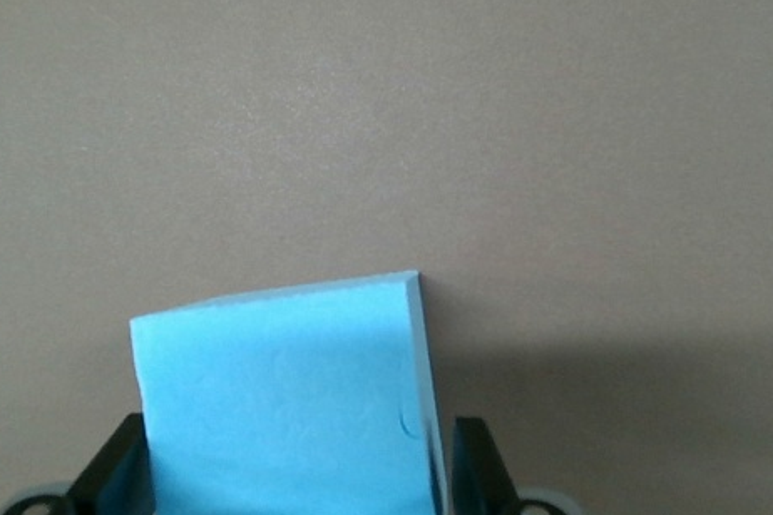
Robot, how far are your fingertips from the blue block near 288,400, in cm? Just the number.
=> 4.5
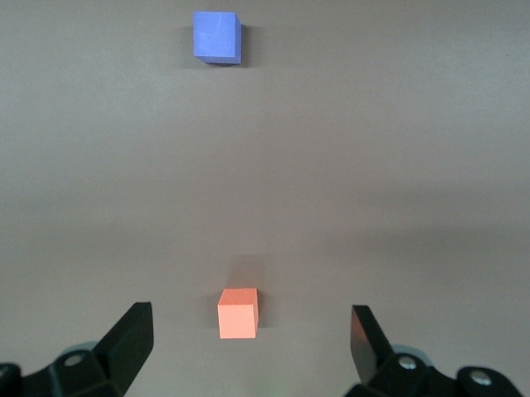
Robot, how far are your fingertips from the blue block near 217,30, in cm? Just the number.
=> 43.0
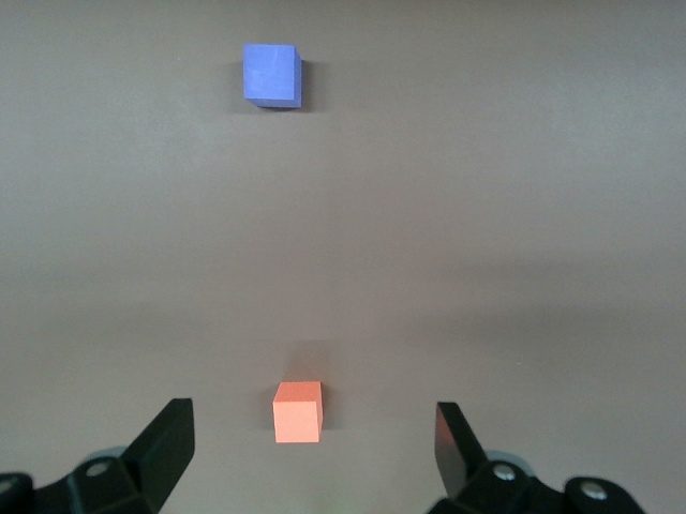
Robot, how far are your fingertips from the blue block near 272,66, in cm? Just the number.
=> 43.0
